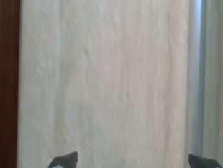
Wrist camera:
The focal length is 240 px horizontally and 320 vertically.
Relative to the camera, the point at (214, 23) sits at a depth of 693 mm.
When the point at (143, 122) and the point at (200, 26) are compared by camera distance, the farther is the point at (200, 26).
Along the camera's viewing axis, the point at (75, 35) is 474 mm out.
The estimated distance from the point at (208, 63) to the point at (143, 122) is 261 mm.
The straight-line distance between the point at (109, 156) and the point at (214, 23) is 439 mm.
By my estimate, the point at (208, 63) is 679 mm from the camera.
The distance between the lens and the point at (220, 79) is 702 mm.
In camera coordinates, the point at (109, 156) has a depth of 521 mm.
